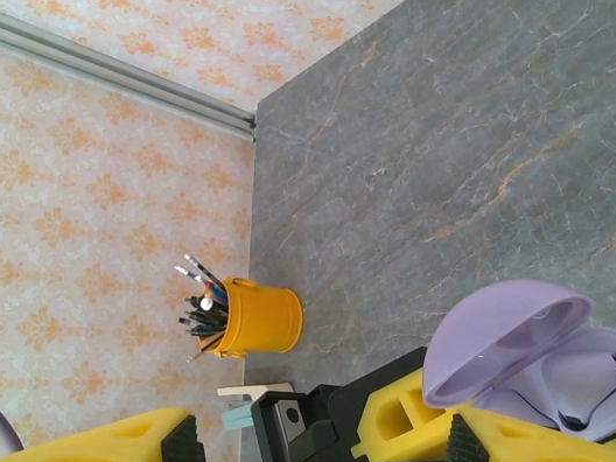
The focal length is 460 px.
Question: gripper left of the lid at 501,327?
A. Yes
B. No
Answer: A.

Question: Hey, how would you shift the lid at 501,327 so it ends up where the lilac case at 511,350 is? Use the camera's left/right, up/down and forward/back.
Answer: 0.2 inches to the right, 0.3 inches down, 0.4 inches forward

